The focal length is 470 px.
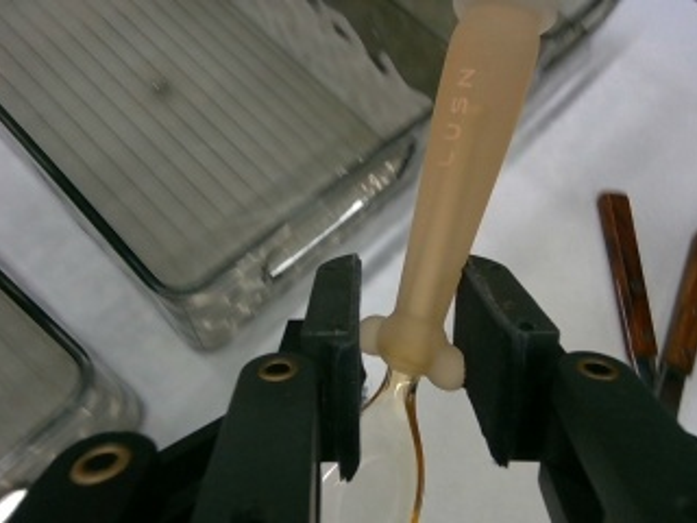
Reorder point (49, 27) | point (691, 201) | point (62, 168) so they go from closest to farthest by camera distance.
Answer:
point (62, 168) < point (49, 27) < point (691, 201)

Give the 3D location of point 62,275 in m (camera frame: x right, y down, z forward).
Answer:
(-0.125, 0.006, 0.211)

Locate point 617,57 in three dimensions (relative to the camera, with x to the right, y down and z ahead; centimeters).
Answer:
(19.7, -14.9, 33.5)

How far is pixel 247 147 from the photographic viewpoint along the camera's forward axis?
251 millimetres

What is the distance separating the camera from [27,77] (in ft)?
0.814

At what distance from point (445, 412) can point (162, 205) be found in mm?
164

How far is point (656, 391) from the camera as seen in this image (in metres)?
0.224

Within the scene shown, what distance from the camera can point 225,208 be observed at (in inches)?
9.23

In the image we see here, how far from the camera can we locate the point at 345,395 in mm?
73

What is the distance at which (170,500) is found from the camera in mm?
62

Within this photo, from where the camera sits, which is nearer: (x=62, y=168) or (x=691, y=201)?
(x=62, y=168)

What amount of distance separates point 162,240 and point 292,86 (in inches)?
4.61

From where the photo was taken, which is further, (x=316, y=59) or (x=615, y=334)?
(x=316, y=59)

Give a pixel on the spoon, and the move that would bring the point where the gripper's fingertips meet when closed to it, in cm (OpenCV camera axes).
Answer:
[460,164], offset (0.6, -2.6, -2.6)

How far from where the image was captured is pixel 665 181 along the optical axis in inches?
11.51

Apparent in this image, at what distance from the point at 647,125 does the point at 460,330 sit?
1.001 feet

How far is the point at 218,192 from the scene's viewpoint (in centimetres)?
23.7

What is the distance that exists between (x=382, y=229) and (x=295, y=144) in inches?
2.60
